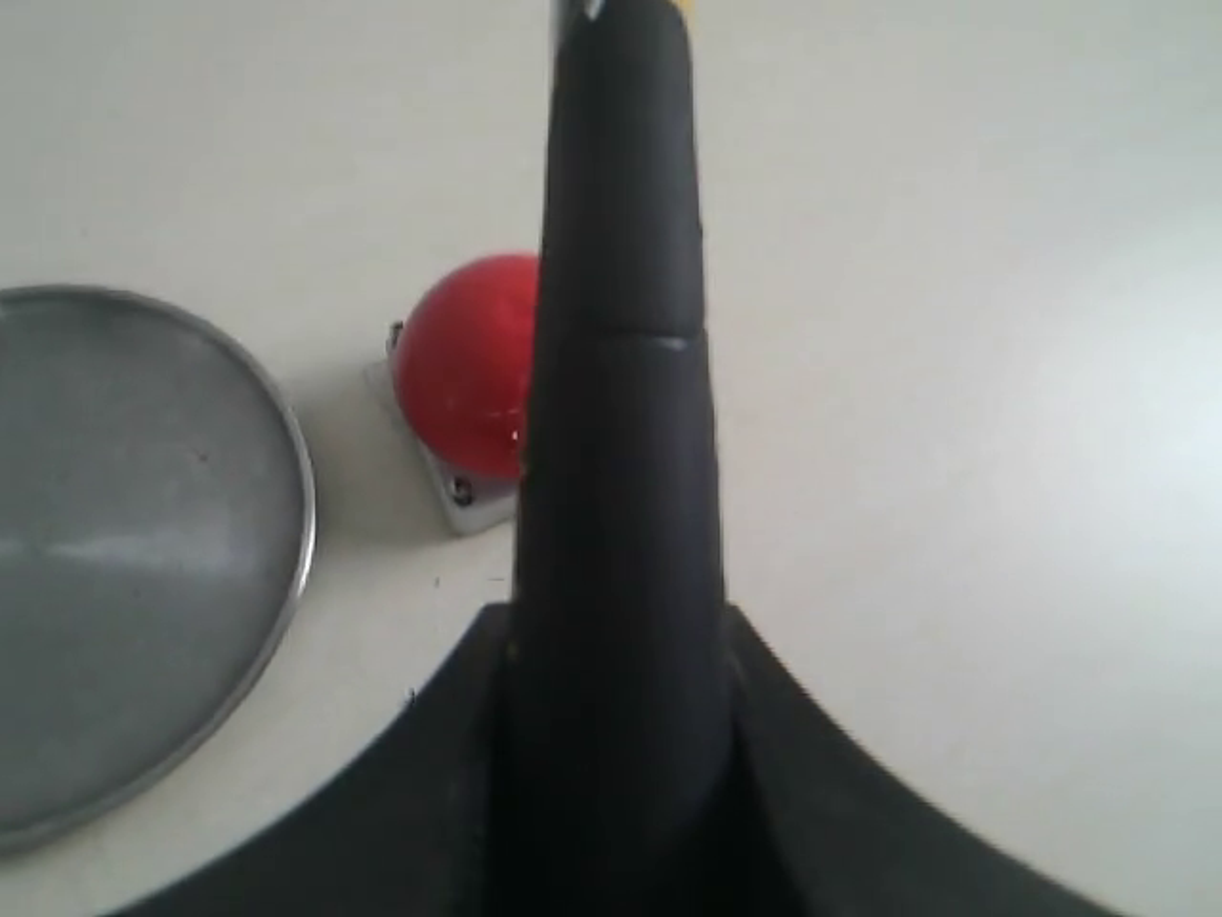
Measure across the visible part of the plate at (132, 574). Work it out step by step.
Actual size: about 17.9 cm
Edges: (157, 300), (157, 780)
Apparent size = 780 - 300 = 480 px
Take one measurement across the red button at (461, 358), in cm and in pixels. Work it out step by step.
Actual size: about 7.1 cm
Edges: (452, 462), (470, 265)
Apparent size = sqrt((470 - 452)^2 + (462 - 265)^2) = 198 px
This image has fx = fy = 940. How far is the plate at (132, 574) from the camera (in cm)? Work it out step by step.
Depth = focal length * actual size / apparent size = 940 * 17.9 / 480 = 35.1 cm
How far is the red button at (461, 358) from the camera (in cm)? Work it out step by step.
Depth = focal length * actual size / apparent size = 940 * 7.1 / 198 = 33.7 cm
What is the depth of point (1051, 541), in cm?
39.4
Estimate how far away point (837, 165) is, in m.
0.470
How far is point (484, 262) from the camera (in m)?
0.340
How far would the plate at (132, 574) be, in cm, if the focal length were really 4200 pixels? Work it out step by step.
Depth = focal length * actual size / apparent size = 4200 * 17.9 / 480 = 156.6 cm
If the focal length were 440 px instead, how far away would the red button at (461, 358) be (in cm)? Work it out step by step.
Depth = focal length * actual size / apparent size = 440 * 7.1 / 198 = 15.8 cm
